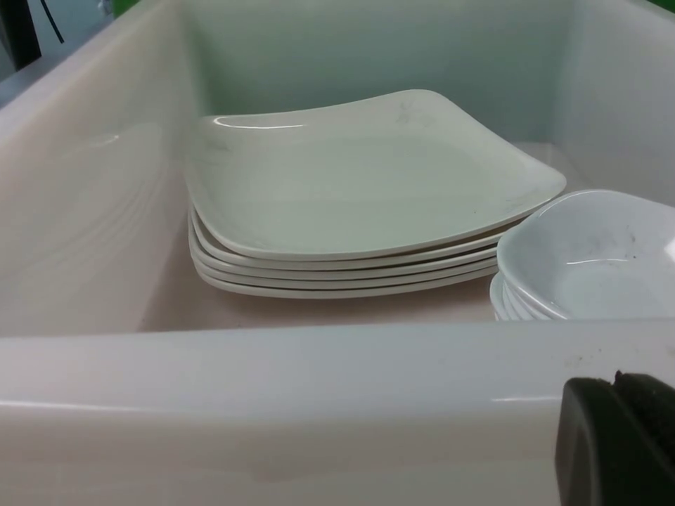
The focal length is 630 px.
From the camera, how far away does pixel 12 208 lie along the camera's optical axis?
27.2 centimetres

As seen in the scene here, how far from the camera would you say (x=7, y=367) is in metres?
0.150

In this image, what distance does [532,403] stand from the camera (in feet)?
0.427

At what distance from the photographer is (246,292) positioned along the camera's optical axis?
37.7 centimetres

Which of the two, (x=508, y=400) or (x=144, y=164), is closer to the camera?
(x=508, y=400)

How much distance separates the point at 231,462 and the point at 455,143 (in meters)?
0.394

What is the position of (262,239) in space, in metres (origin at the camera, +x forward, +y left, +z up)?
(0.404, 0.047, 0.008)

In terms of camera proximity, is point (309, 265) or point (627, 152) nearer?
point (309, 265)

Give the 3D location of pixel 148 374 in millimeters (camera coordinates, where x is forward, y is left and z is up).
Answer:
(145, 42, -27)

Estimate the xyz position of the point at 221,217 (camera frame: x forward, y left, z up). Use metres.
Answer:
(0.417, 0.075, 0.023)

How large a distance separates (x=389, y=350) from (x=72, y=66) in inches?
11.46

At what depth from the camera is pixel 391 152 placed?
0.503m

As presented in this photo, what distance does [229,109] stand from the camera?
0.611m

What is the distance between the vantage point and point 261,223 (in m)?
0.433

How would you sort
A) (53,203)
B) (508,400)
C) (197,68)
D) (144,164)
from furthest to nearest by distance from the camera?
(197,68) → (144,164) → (53,203) → (508,400)

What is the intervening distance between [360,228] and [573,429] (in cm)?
32.3

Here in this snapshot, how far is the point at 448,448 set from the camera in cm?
13.7

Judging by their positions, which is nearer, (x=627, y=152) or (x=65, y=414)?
(x=65, y=414)

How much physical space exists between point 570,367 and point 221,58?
515 millimetres

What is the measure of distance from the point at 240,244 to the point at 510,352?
0.818 feet

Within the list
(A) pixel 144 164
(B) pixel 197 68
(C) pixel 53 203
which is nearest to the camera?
(C) pixel 53 203

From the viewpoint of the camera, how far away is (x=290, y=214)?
443 mm

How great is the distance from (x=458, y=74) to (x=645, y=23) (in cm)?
18.2
